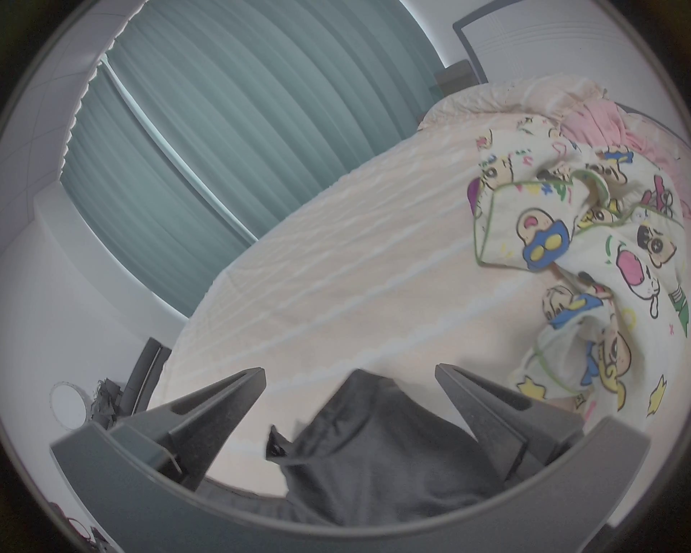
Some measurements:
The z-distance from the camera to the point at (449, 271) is 17.8 cm.
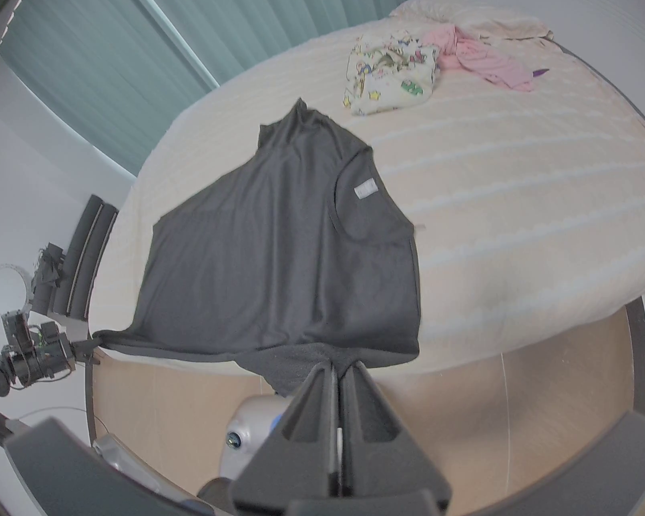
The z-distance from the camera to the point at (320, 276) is 26.5 cm.
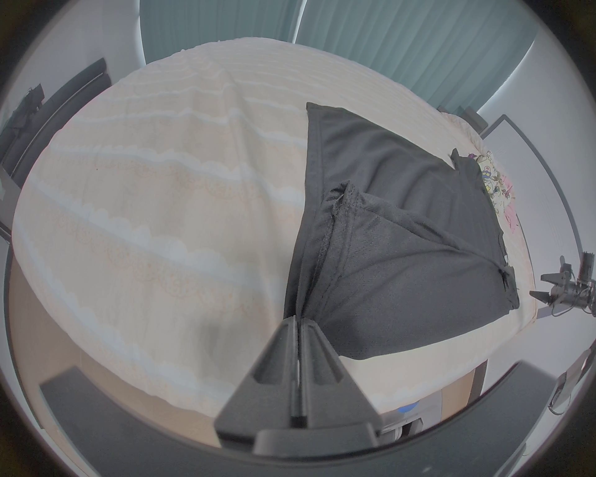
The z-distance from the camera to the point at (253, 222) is 11.3 cm.
